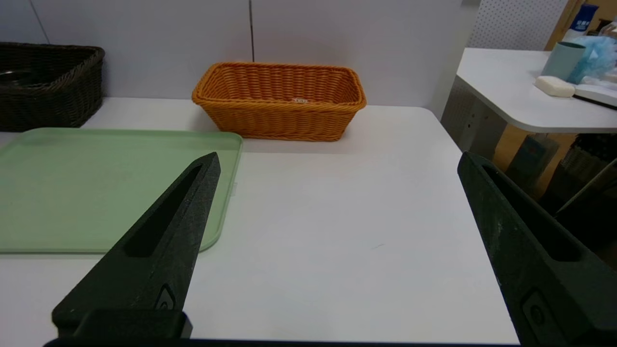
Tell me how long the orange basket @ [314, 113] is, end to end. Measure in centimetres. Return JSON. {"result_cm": 27.9}
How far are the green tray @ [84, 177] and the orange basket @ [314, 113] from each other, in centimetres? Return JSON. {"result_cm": 36.0}
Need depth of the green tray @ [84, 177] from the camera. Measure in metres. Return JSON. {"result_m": 0.458}
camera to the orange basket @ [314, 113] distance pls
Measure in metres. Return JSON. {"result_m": 0.518}
